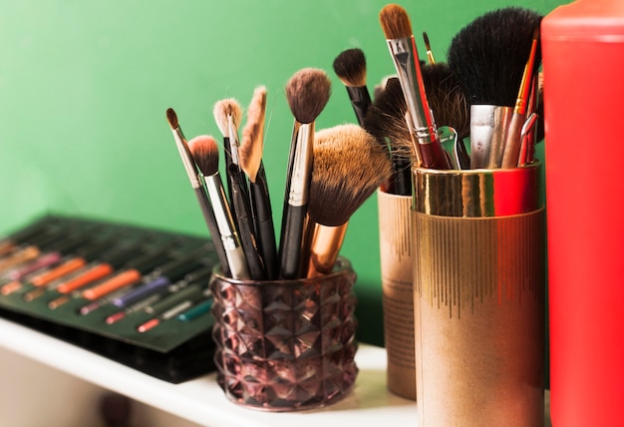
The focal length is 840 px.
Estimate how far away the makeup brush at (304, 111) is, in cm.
51.1
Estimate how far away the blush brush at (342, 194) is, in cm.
50.5
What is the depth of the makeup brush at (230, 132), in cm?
52.0
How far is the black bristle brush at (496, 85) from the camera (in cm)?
44.2
